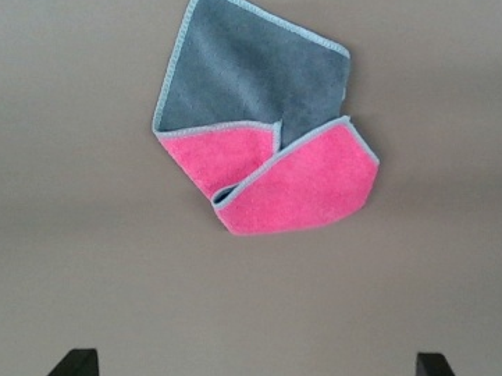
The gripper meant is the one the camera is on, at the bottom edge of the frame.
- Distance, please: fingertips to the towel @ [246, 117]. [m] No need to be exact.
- about 0.30 m
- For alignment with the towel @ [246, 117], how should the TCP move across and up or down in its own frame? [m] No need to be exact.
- left: 0.03 m; up: 0.07 m
